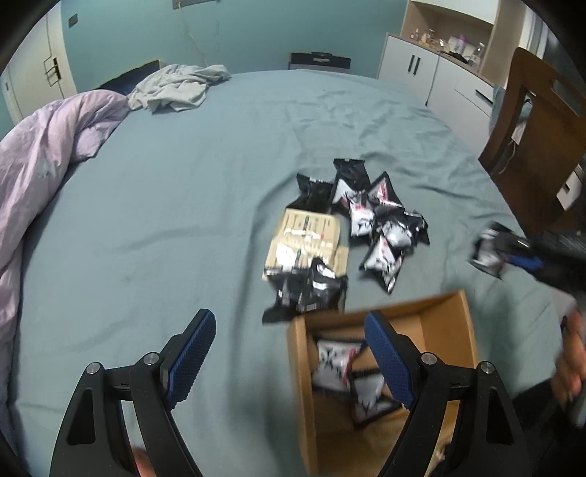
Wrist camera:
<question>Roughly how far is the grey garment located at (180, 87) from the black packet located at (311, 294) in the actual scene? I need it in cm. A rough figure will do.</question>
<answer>63 cm</answer>
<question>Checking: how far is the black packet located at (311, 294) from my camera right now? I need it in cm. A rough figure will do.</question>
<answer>22 cm</answer>
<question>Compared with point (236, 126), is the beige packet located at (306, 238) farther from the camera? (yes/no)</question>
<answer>no</answer>
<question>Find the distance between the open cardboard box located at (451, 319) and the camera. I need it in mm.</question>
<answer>188 mm</answer>
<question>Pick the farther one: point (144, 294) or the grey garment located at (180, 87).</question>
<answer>the grey garment located at (180, 87)</answer>
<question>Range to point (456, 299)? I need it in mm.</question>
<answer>183 mm</answer>
